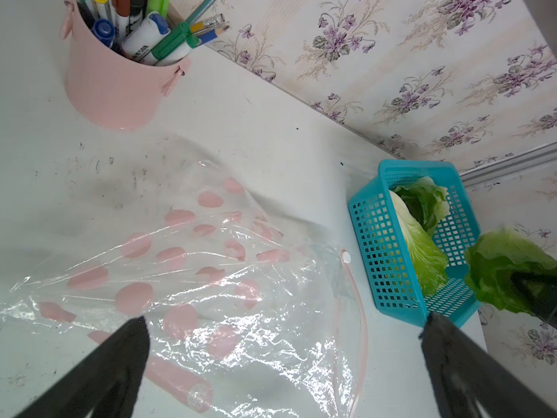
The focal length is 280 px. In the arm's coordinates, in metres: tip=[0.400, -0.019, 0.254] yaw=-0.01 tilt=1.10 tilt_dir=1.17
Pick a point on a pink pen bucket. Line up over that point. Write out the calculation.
Pink pen bucket: pixel (117, 89)
Where the gripper would land: (132, 334)
Gap right in the image: about -0.072 m
Gap up in the image: about 0.184 m
Image right, in the arm's axes = (cos(yaw), sin(yaw)) = (cos(-0.01), sin(-0.01)) = (1.000, -0.010)
Image up, in the arm's axes = (-sin(yaw), cos(yaw)) = (0.010, 1.000)
Move = gap right * image right + gap up * image up = -0.072 * (1.000, -0.010) + 0.184 * (0.010, 1.000) = (-0.070, 0.185) m
Goal = tip + move = (0.400, -0.019) + (-0.070, 0.185) = (0.330, 0.166) m
Length of the move = sqrt((-0.070)^2 + 0.185^2) = 0.198 m
Lined up to begin with (within 0.02 m)? 0.198 >= 0.02, so no
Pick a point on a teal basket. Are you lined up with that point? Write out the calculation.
Teal basket: pixel (400, 301)
Where the gripper would land: (132, 334)
Gap right in the image: about 0.364 m
Gap up in the image: about 0.041 m
Image right, in the arm's axes = (cos(yaw), sin(yaw)) = (cos(-0.01), sin(-0.01)) = (1.000, -0.010)
Image up, in the arm's axes = (-sin(yaw), cos(yaw)) = (0.010, 1.000)
Move = gap right * image right + gap up * image up = 0.364 * (1.000, -0.010) + 0.041 * (0.010, 1.000) = (0.364, 0.037) m
Goal = tip + move = (0.400, -0.019) + (0.364, 0.037) = (0.764, 0.018) m
Length of the move = sqrt(0.364^2 + 0.037^2) = 0.366 m
Lined up (within 0.02 m)? 0.366 >= 0.02, so no
